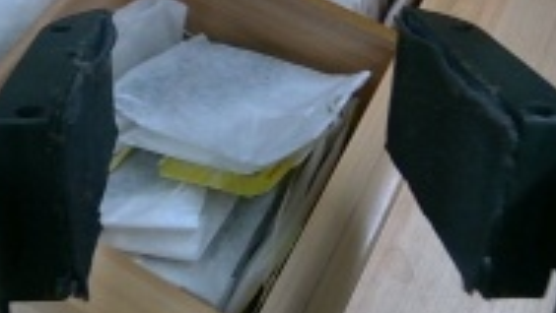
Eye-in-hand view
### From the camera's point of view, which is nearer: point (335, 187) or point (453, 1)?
point (335, 187)

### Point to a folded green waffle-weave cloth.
There isn't a folded green waffle-weave cloth in this view.

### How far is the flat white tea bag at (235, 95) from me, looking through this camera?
142 mm

